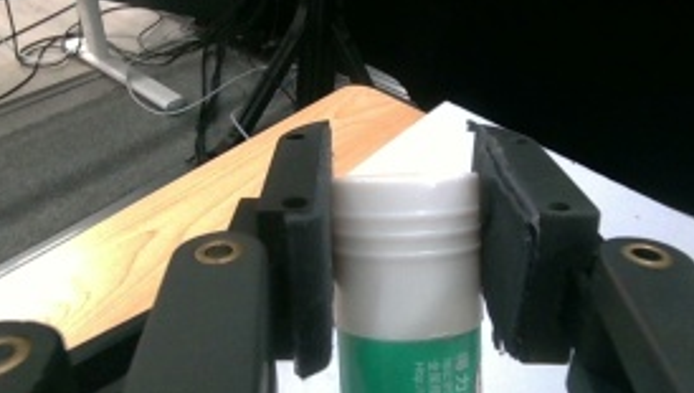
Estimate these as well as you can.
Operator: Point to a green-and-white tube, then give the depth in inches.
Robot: (411, 389), 3.9 inches
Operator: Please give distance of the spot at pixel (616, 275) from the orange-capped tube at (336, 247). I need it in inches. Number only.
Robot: can't see any orange-capped tube
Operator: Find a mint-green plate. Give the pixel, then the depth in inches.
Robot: not in the image
